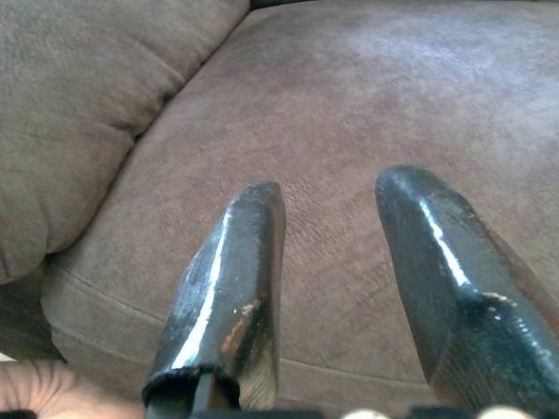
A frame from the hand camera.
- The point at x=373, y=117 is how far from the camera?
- about 29.4 cm
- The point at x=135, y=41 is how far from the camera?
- about 33.2 cm
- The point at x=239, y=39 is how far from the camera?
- about 44.8 cm
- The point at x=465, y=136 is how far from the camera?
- about 27.2 cm
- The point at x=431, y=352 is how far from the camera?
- about 7.2 cm
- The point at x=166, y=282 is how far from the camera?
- about 25.6 cm
